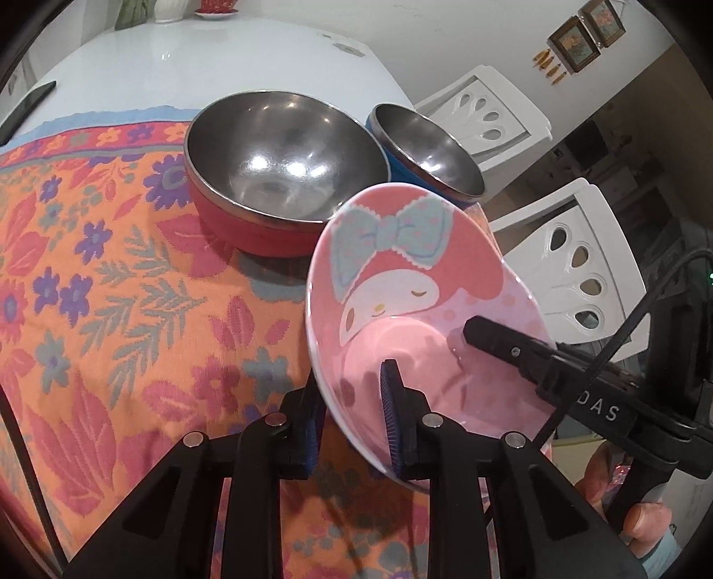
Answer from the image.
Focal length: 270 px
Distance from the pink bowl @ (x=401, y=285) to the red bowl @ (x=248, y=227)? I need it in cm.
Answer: About 9.3 centimetres
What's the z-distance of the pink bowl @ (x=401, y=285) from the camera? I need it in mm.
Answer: About 162 millimetres
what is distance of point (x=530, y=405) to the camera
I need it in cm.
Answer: About 11.9 centimetres
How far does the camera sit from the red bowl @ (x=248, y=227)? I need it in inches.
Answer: About 4.5 inches
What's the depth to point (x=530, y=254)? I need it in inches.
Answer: About 18.7 inches
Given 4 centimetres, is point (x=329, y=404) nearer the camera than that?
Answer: No
